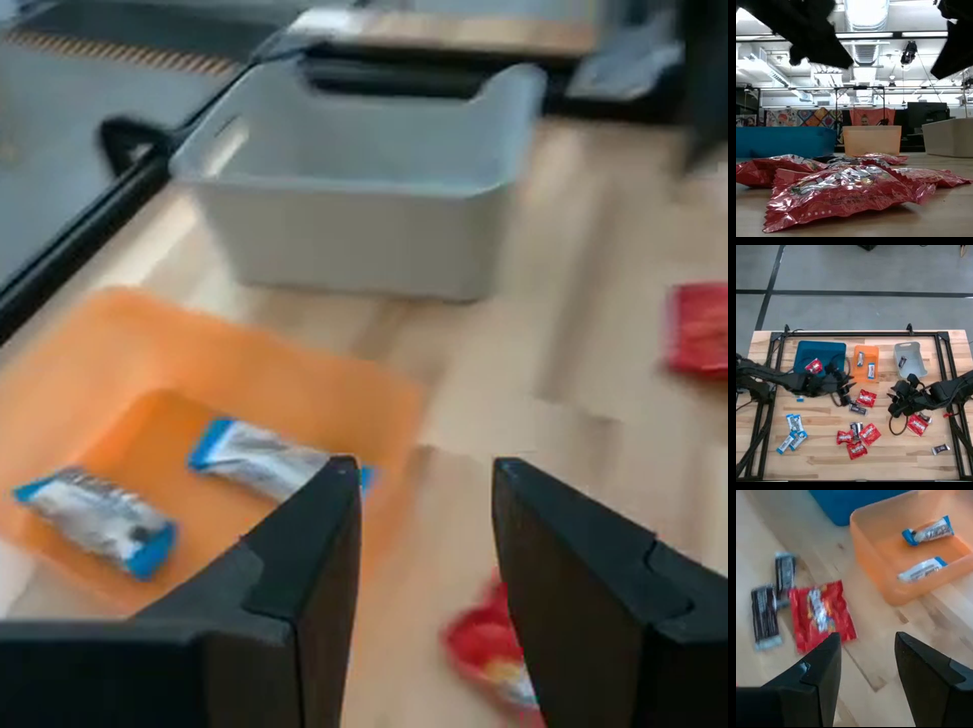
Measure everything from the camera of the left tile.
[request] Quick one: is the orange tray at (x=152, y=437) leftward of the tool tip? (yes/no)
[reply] Yes.
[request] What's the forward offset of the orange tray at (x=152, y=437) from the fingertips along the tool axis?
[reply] ~21.3 cm.
